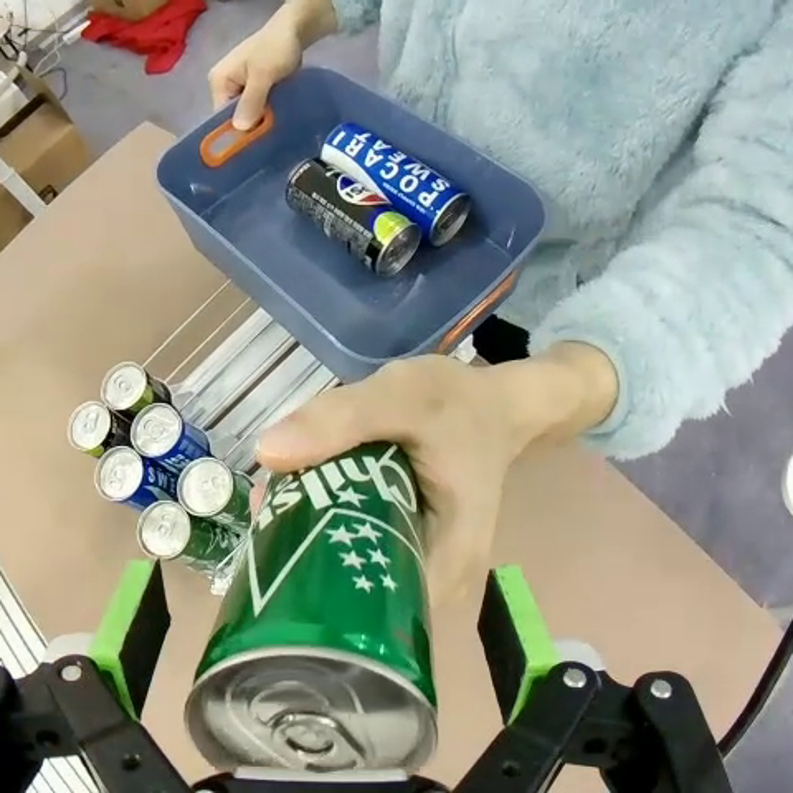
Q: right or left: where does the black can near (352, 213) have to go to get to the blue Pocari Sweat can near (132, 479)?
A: left
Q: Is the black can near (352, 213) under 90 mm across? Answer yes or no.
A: yes
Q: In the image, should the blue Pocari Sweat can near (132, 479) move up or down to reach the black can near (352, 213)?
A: up
